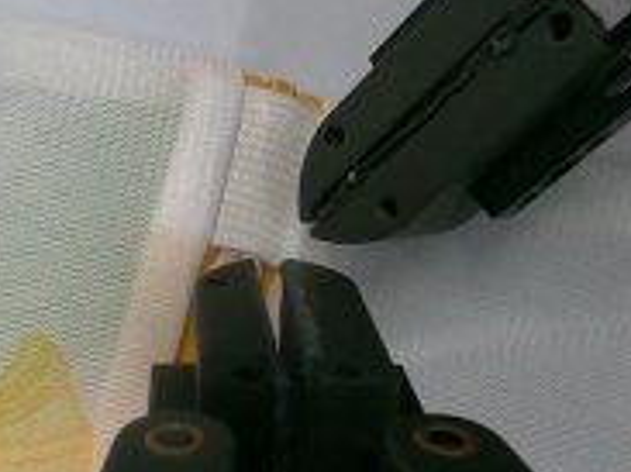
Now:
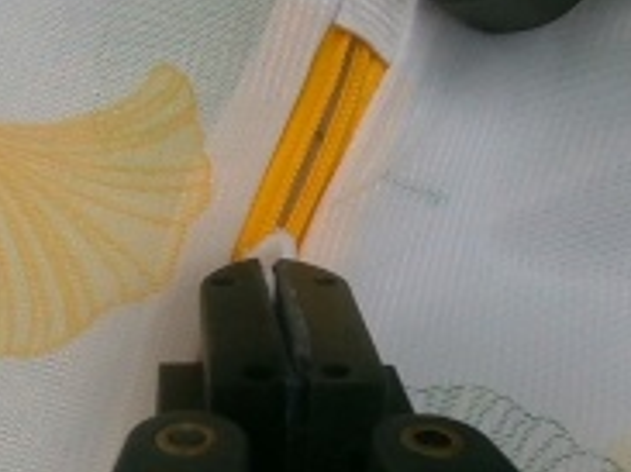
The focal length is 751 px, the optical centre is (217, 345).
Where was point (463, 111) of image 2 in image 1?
hidden
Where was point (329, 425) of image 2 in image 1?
on the gripper
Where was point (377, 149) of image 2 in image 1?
hidden
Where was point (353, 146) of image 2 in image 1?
hidden
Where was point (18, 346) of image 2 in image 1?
out of view
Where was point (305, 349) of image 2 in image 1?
on the gripper
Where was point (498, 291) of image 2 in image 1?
out of view
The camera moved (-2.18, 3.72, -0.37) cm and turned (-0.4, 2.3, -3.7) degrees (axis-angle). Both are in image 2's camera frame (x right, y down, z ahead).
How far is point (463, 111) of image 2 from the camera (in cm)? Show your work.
In image 1: hidden, so can't triangulate
Depth ~ 11.8 cm
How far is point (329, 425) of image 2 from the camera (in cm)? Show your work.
In image 1: it moves with the camera, so can't triangulate
Depth ~ 6.7 cm
